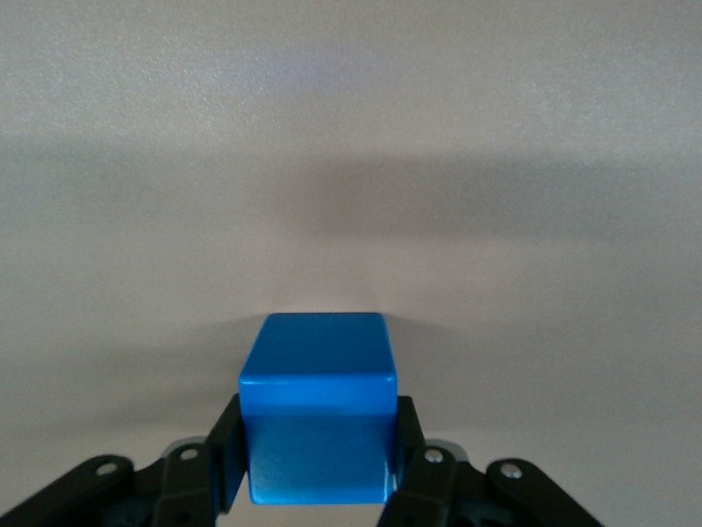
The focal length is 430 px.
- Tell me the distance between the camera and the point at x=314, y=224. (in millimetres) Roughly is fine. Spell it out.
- One hundred sixty-two millimetres.
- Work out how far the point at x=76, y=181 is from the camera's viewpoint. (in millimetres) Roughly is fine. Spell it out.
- One hundred fifty-four millimetres.
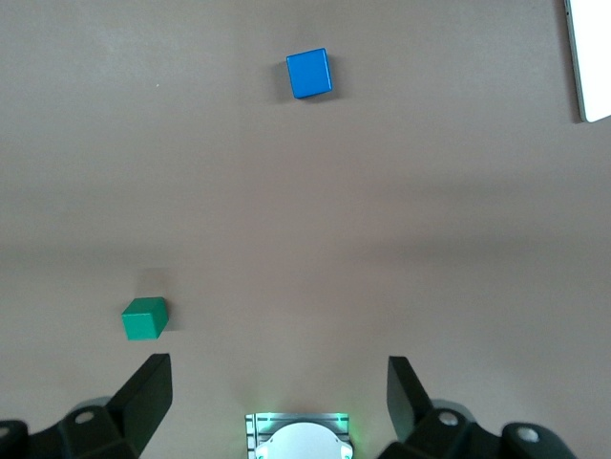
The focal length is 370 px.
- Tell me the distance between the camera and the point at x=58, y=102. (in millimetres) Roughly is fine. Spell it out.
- Five hundred six millimetres.
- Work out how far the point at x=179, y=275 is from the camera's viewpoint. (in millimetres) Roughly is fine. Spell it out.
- Five hundred ninety-six millimetres.
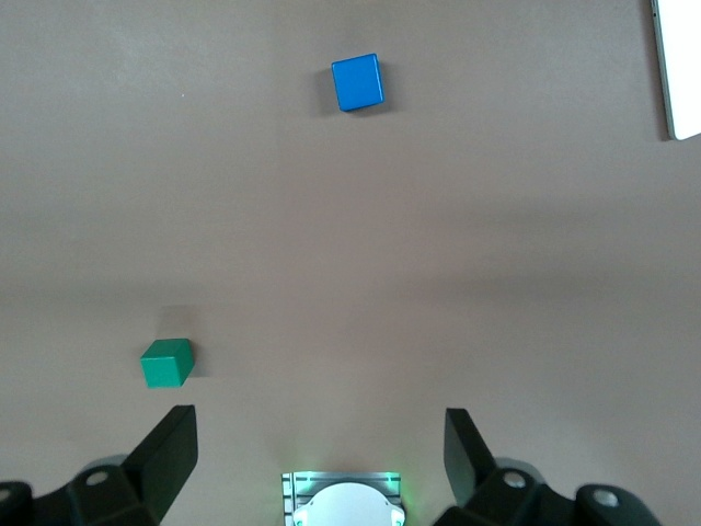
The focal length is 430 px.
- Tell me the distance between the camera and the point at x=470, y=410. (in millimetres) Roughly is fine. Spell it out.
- Six hundred fifty-four millimetres.
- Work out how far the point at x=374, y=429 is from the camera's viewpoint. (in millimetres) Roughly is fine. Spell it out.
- Six hundred sixty-five millimetres.
